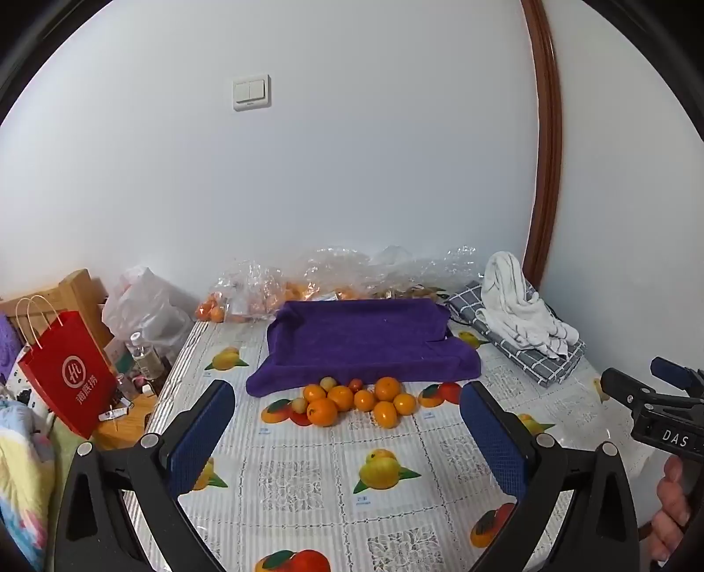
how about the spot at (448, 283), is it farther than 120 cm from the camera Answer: No.
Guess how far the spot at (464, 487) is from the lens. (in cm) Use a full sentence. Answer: The range from the camera to the spot at (464, 487) is 26.1 cm.
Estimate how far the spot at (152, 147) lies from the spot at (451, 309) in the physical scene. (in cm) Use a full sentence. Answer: The distance separating the spot at (451, 309) and the spot at (152, 147) is roughly 87.4 cm.
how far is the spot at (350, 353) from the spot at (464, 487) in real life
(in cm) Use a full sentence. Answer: From the spot at (464, 487) to the spot at (350, 353) it is 30.7 cm.
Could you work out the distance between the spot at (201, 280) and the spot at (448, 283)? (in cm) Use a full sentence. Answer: The distance of the spot at (201, 280) from the spot at (448, 283) is about 65.8 cm.
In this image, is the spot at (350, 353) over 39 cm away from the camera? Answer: Yes.
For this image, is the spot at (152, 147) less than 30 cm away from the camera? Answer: No.
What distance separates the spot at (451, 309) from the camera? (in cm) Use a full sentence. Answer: The spot at (451, 309) sits 62.7 cm from the camera.
